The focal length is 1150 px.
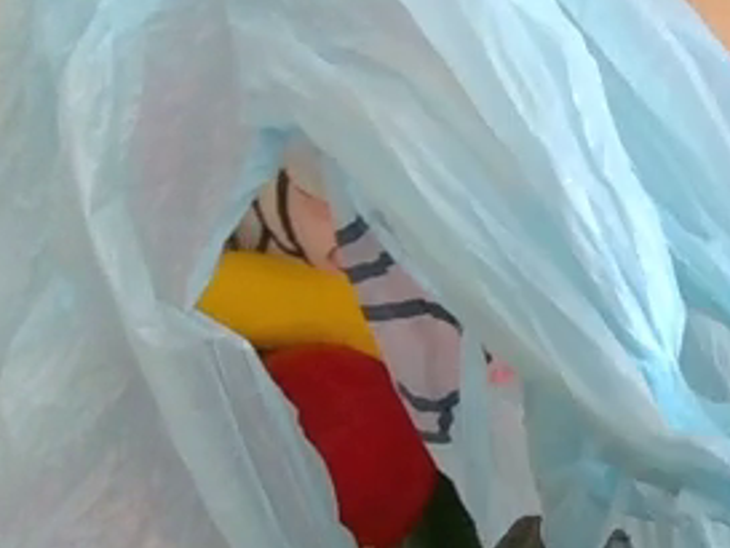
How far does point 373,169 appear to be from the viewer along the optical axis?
131mm

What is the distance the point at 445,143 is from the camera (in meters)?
0.13

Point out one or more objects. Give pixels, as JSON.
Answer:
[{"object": "yellow fruit", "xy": [287, 306]}, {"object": "red fruit", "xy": [348, 445]}]

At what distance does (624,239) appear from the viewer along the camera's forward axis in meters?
0.12

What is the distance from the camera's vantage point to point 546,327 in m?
0.12

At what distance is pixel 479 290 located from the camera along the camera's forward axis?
12.3cm

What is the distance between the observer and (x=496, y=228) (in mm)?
123
